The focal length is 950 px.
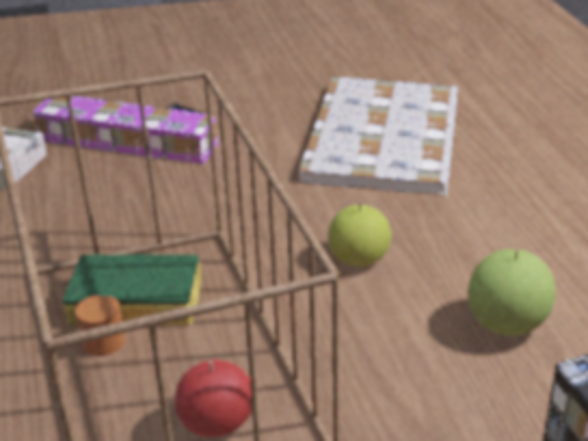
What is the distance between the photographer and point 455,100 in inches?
46.03

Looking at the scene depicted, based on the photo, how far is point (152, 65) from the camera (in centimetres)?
129.8

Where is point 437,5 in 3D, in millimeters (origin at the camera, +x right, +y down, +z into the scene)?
(225, -338, 1478)

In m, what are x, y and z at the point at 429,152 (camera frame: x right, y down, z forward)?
(0.152, -0.077, 1.063)

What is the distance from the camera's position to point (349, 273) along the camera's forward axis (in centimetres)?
90.9

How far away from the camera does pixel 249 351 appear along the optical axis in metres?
0.62

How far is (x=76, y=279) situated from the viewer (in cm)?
86.5

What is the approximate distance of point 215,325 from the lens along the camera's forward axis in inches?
33.58

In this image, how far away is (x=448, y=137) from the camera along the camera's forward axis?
3.582ft

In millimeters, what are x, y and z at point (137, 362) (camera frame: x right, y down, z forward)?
(-129, 119, 817)

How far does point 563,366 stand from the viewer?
54.0cm

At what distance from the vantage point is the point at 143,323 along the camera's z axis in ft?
1.91
